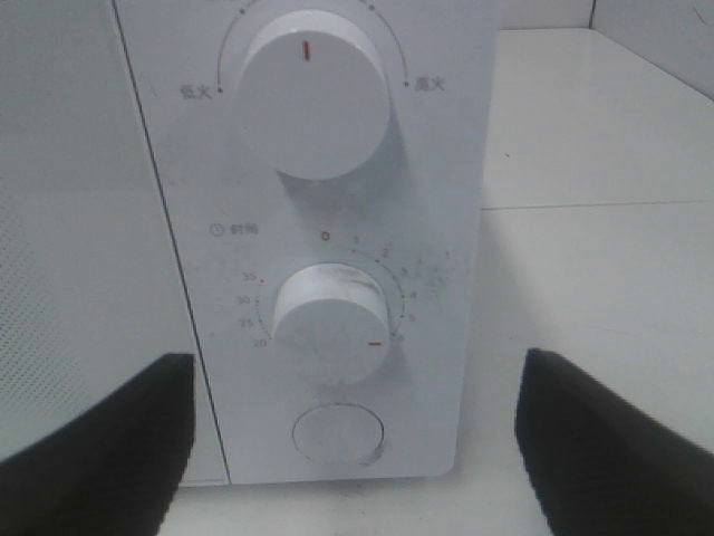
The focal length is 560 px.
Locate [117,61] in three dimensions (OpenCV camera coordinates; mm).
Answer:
(-61, -47, 143)

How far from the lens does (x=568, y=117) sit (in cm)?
62.7

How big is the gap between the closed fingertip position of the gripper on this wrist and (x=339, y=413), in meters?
0.098

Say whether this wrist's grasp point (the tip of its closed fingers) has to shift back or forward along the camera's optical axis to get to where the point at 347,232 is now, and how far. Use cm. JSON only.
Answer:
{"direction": "forward", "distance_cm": 5.0}

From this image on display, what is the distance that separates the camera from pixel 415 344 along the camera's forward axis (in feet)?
0.642

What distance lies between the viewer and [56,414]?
0.695ft

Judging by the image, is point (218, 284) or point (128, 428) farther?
point (218, 284)

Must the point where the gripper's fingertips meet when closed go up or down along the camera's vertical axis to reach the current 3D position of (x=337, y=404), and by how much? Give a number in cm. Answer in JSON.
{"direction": "down", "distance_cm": 2.9}

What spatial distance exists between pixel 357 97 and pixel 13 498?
0.101 meters

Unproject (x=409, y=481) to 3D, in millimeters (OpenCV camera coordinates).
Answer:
(24, 106, 253)

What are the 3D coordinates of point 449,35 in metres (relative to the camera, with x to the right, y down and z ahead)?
(0.023, -0.053, 0.141)

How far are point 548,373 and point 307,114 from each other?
0.078 meters

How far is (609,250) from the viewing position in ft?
1.339

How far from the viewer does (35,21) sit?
138mm

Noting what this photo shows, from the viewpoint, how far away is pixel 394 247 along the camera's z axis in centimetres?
17.3

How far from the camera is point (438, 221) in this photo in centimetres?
16.9

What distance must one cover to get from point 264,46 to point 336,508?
7.77 inches

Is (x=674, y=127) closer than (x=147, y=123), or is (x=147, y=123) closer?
(x=147, y=123)

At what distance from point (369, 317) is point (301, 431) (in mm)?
75

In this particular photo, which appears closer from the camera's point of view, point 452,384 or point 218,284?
point 218,284

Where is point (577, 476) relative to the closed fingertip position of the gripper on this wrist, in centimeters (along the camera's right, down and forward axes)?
(3.7, 0.8, -2.5)

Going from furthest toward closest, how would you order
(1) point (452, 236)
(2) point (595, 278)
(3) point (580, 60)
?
(3) point (580, 60) → (2) point (595, 278) → (1) point (452, 236)

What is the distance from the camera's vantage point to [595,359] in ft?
1.039

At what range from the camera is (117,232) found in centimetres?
17.0

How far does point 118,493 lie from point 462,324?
130 millimetres

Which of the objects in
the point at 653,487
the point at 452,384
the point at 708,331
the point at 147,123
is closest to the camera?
the point at 653,487

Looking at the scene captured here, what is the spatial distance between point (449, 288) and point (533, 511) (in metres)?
0.124
